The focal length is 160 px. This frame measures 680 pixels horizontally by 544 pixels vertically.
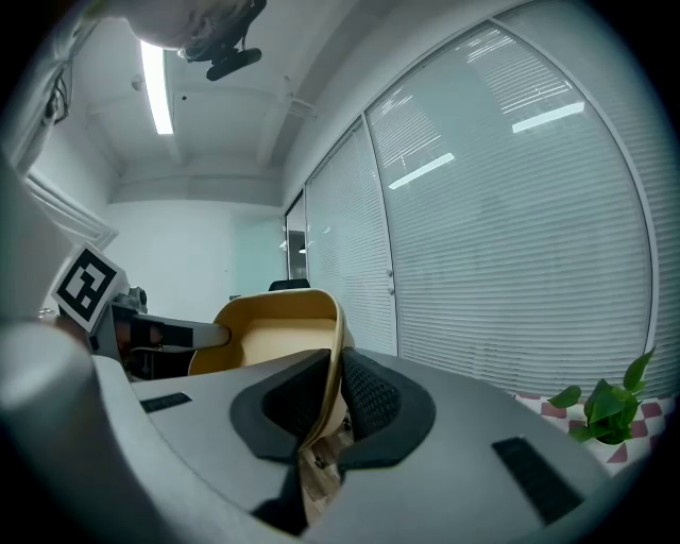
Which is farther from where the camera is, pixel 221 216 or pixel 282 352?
pixel 221 216

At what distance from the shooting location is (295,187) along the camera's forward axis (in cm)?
199.5

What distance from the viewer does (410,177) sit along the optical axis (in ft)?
2.25

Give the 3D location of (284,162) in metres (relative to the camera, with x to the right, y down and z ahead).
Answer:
(-0.996, -1.926, 2.532)

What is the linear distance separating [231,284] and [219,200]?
131.7 cm

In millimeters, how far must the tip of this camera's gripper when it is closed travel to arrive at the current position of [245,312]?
122

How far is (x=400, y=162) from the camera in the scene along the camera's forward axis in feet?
2.37

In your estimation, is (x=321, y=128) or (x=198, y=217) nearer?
(x=321, y=128)

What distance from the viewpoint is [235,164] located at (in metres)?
2.20

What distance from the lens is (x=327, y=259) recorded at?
136.4 cm

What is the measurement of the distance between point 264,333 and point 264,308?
27 millimetres

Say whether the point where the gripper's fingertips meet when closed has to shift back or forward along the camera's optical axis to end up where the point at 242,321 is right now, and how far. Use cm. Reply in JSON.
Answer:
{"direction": "forward", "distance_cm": 6.3}

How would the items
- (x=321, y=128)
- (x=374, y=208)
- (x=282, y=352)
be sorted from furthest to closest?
(x=321, y=128)
(x=374, y=208)
(x=282, y=352)

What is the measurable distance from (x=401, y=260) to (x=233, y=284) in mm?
2218

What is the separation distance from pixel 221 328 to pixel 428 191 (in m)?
0.82

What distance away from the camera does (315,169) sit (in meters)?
1.50

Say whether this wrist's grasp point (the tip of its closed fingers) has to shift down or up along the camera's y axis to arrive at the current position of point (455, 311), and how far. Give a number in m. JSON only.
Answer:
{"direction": "down", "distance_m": 0.125}

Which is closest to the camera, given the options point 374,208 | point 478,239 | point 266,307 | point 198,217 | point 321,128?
point 266,307

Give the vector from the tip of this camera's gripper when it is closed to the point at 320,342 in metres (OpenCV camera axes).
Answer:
(-0.010, 0.015, 0.030)

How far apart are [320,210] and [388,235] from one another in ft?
2.82

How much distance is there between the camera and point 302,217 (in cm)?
188.9

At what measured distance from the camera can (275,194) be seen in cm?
250.5

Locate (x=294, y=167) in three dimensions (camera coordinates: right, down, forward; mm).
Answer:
(-631, -1438, 2038)

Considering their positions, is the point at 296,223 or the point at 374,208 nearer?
the point at 374,208

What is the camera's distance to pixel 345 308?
116.6cm

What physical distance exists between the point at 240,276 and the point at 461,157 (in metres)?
2.56

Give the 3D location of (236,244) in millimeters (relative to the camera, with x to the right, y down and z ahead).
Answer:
(-1507, -333, 2114)
